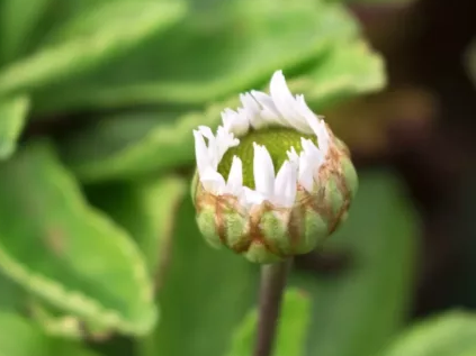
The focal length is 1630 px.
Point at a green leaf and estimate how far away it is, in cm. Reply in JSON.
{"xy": [221, 54], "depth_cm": 20.5}
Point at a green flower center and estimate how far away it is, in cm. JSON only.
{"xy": [270, 143], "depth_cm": 14.5}
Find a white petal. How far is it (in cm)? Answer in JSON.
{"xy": [286, 102], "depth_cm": 14.5}
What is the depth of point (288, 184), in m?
0.140
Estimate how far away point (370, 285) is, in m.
0.234
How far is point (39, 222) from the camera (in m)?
0.192
